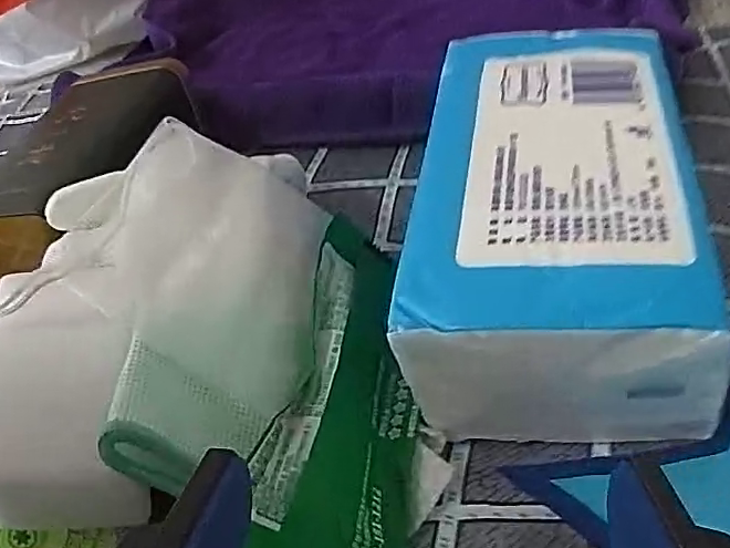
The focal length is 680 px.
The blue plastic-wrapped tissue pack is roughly 8.5 centimetres across.
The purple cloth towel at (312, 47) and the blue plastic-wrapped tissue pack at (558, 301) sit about 31.2 centimetres from each other.
